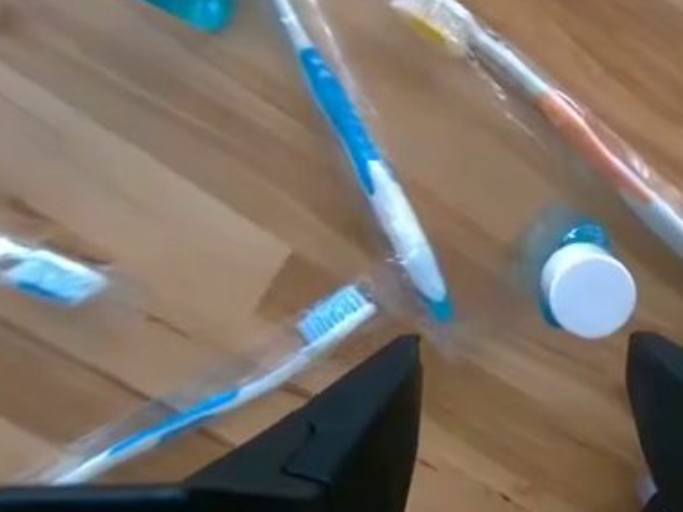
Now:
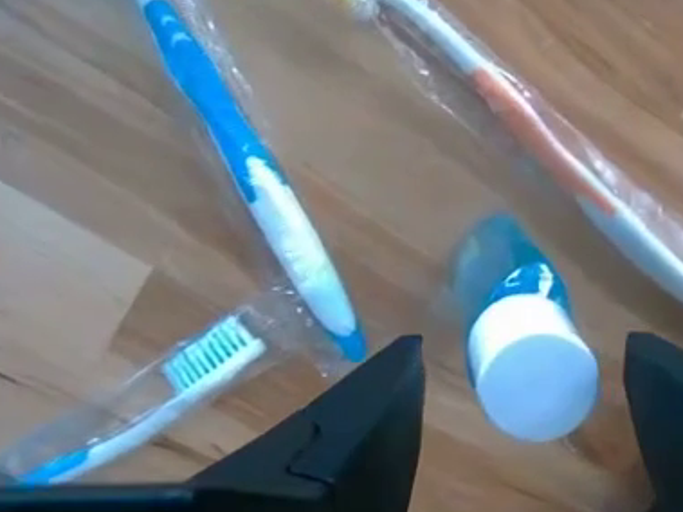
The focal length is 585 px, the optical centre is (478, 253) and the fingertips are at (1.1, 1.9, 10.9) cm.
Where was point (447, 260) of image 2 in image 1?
[516, 242]
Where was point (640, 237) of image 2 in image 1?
[673, 223]
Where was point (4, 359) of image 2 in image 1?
[179, 318]
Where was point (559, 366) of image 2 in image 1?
[609, 284]
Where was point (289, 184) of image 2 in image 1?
[399, 181]
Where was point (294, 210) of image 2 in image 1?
[402, 199]
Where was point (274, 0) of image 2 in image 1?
[393, 46]
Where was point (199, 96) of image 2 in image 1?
[336, 117]
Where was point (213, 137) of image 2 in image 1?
[345, 147]
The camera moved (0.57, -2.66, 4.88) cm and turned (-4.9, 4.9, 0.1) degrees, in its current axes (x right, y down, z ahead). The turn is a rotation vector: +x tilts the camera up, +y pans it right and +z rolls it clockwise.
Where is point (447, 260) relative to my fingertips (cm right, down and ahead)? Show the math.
Same point in image 1: (516, 242)
Lens distortion: small
Corrected for the turn = (516, 242) rotated by (4.9, -4.9, -0.1) degrees = (466, 192)
Shift in y = 192 - 260 = -68 px
Pixels from centre = 192 - 253 = -61 px
Depth = (focal length × move down - pixels from centre × move ahead) / shift = (585 × (-2.66) - (-61) × 4.88) / (-68) = (-1556.1 - (-297.68)) / (-68) = -1258.42 / (-68) = 18.5 cm
Right of the camera = (x - centre x) × depth / focal length = (447 - 478) × 18.5 / 585 = -1.0 cm
Down from the camera = (y - centre y) × depth / focal length = (260 - 253) × 18.5 / 585 = 0.2 cm
From the fingertips = (right, down, depth) - fingertips = (-1.0, 0.2, 18.5) - (1.1, 1.9, 10.9) = (-2.1, -1.7, 7.6) cm
Between the fingers? no
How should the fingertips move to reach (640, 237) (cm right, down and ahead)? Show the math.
Same point in image 1: (673, 223)
Lens distortion: small
Corrected for the turn = (673, 223) rotated by (4.9, -4.9, -0.1) degrees = (620, 174)
Shift in y = 174 - 237 = -63 px
Pixels from centre = 174 - 253 = -79 px
Depth = (focal length × move down - pixels from centre × move ahead) / shift = (585 × (-2.66) - (-79) × 4.88) / (-63) = (-1556.1 - (-385.52)) / (-63) = -1170.58 / (-63) = 18.6 cm
Right of the camera = (x - centre x) × depth / focal length = (640 - 478) × 18.6 / 585 = 5.2 cm
Down from the camera = (y - centre y) × depth / focal length = (237 - 253) × 18.6 / 585 = -0.5 cm
From the fingertips = (right, down, depth) - fingertips = (5.2, -0.5, 18.6) - (1.1, 1.9, 10.9) = (4.1, -2.4, 7.7) cm
Between the fingers? no
